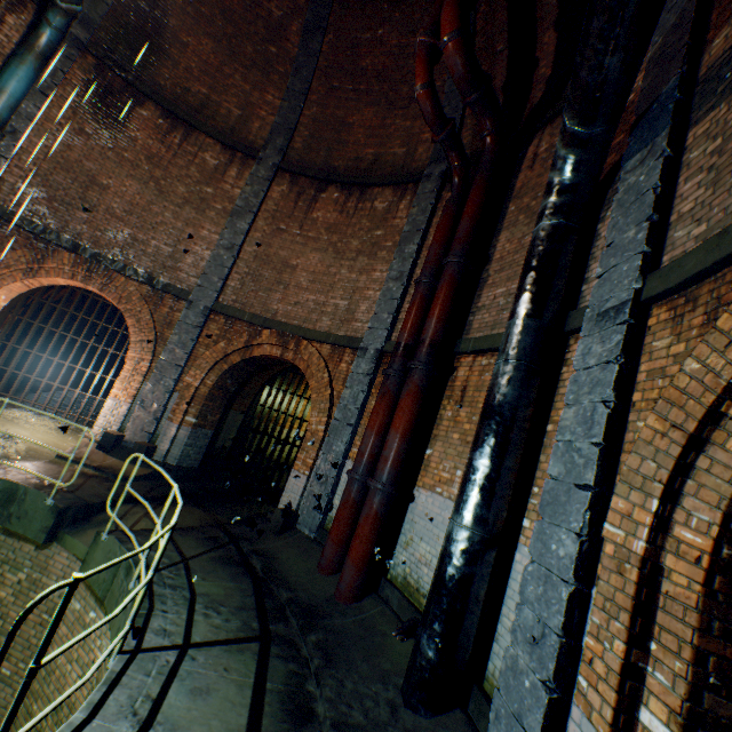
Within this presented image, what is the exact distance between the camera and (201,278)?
34.4ft

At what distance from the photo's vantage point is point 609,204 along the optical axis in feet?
15.7

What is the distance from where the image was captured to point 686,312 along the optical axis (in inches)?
116

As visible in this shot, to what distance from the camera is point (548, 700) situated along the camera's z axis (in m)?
2.73

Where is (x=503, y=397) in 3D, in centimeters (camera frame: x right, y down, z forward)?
(163, 37, 433)

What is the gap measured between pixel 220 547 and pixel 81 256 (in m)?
8.41

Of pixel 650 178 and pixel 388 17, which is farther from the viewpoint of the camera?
pixel 388 17

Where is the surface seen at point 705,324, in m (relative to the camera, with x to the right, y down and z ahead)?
(2.52, -0.31, 2.72)

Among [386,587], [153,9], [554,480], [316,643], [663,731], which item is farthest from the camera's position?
[153,9]

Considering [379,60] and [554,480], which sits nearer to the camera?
[554,480]

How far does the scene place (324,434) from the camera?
8469mm

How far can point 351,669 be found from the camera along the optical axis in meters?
4.21

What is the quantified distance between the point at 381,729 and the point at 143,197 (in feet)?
41.4

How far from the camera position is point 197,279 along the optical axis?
10.6 metres

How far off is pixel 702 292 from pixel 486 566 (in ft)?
10.5

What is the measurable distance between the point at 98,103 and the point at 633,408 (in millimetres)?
13814

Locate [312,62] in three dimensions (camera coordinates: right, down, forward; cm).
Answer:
(-165, -943, 1137)

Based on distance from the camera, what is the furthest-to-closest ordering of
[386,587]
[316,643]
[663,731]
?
1. [386,587]
2. [316,643]
3. [663,731]

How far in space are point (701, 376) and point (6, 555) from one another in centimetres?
975

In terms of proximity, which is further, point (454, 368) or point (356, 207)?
point (356, 207)

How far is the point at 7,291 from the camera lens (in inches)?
362

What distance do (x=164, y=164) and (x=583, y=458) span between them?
12723 mm

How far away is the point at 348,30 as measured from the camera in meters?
11.1
